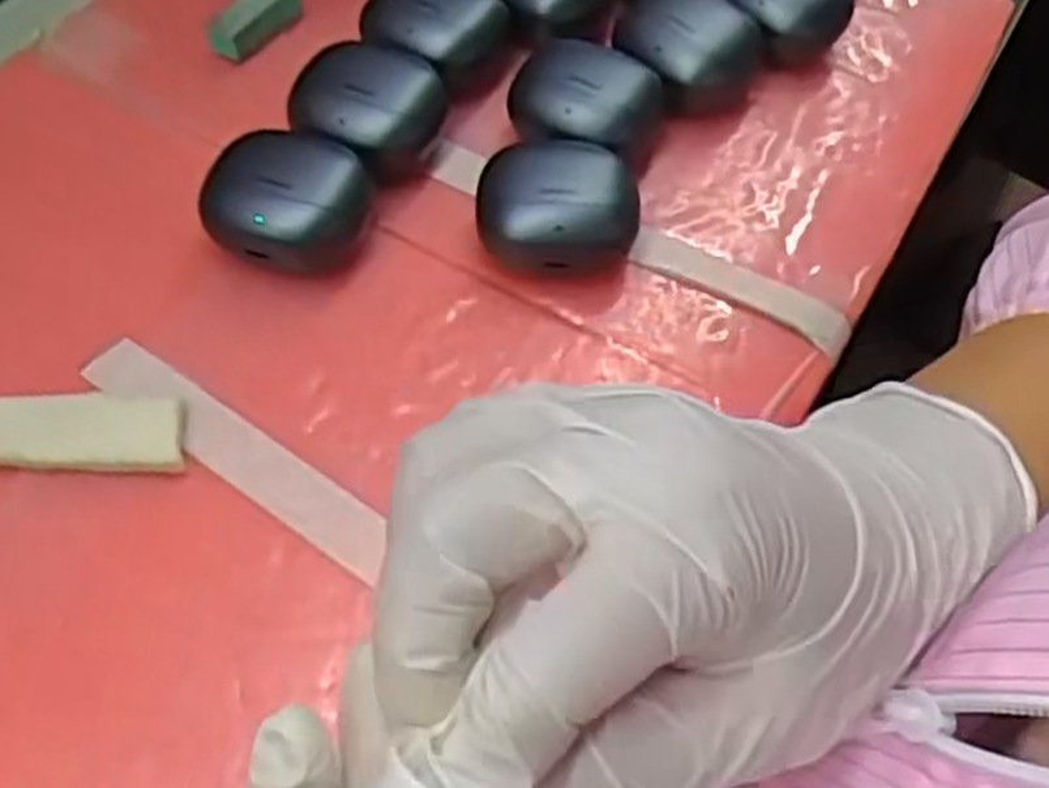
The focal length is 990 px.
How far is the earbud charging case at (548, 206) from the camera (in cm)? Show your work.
Edge pixels: (475, 206), (640, 207)
Real size ≈ 5.8 cm
Apparent size = sqrt((640 - 475)^2 + (207 - 206)^2) = 165 px
Distance = focal length * real size / apparent size = 990 * 5.8 / 165 = 34.8 cm
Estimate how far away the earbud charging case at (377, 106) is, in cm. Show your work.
Edge pixels: (300, 72), (441, 125)
Real size ≈ 5.6 cm
Apparent size = sqrt((441 - 300)^2 + (125 - 72)^2) = 151 px
Distance = focal length * real size / apparent size = 990 * 5.6 / 151 = 36.7 cm
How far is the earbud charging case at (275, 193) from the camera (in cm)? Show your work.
Edge pixels: (198, 202), (372, 202)
Real size ≈ 6.1 cm
Apparent size = 372 - 198 = 174 px
Distance = focal length * real size / apparent size = 990 * 6.1 / 174 = 34.7 cm
